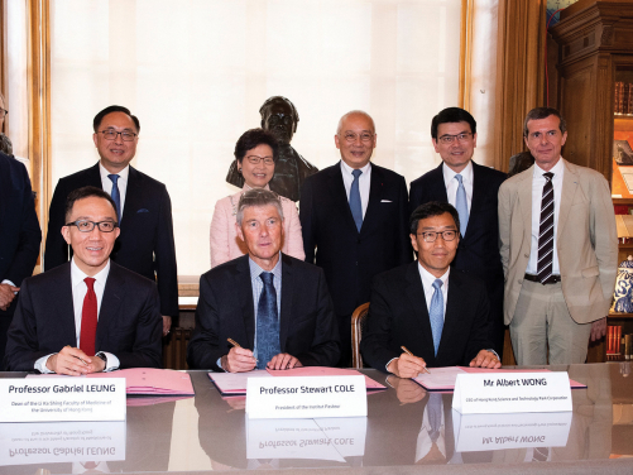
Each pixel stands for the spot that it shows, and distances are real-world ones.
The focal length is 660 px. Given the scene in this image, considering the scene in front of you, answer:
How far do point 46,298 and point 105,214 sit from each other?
319 millimetres

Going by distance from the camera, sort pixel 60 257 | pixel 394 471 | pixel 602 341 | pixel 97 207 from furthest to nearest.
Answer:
pixel 602 341, pixel 60 257, pixel 97 207, pixel 394 471

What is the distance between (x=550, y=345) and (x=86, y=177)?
2320 mm

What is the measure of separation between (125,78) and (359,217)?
2.07 m

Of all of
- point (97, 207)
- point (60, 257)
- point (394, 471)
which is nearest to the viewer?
point (394, 471)

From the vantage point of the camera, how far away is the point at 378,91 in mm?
4622

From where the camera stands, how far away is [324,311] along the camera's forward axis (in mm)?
2286

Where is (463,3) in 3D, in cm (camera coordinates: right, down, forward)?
(101, -162, 467)

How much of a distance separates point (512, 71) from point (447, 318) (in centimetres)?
263

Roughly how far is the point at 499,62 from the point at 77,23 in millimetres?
2777

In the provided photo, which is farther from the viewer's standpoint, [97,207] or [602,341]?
[602,341]

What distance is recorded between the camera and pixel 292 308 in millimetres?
2233

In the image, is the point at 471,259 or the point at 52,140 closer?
the point at 471,259

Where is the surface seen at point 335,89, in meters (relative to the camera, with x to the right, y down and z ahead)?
(0.13, -1.02, 4.58)

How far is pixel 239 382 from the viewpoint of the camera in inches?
68.9

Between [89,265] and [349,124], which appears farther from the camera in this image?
[349,124]

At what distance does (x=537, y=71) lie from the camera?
4398 mm

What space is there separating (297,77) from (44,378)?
135 inches

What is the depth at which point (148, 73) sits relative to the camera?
437 centimetres

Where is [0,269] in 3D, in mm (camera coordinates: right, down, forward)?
(-1379, 141, 2836)

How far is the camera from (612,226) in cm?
311

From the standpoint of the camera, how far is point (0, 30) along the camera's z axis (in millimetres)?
3839

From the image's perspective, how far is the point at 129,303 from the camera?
6.82ft
